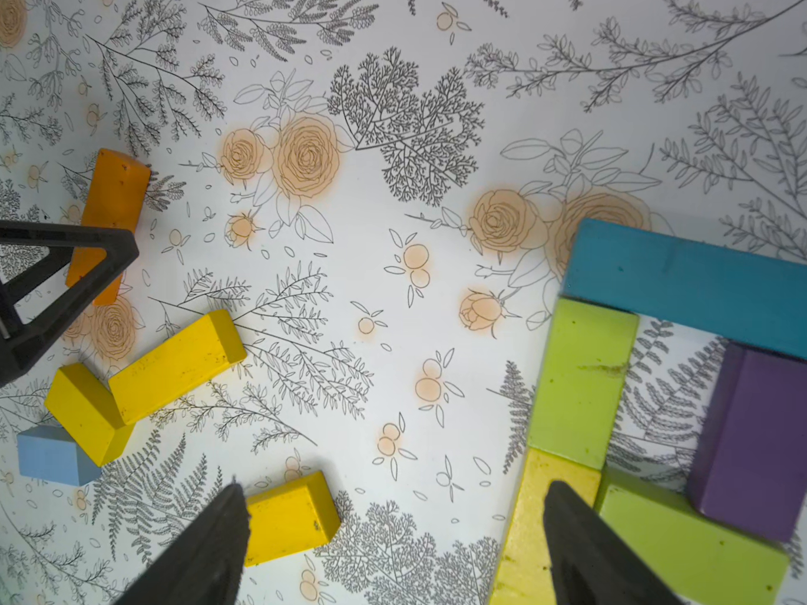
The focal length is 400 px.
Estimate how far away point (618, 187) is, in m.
0.16
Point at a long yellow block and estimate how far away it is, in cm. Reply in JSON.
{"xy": [296, 522], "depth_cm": 20.5}
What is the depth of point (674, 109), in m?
0.16
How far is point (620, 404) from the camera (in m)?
0.15
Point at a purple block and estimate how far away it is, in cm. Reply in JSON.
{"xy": [775, 397], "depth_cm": 13.9}
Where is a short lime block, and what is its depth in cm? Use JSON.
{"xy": [591, 330], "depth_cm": 15.6}
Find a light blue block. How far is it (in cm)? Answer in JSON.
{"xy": [783, 306], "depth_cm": 13.7}
